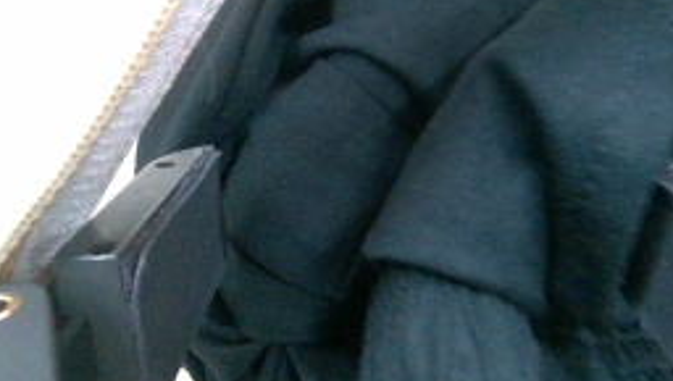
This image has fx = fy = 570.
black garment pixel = (x=537, y=40)
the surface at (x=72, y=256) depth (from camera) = 2.5 inches
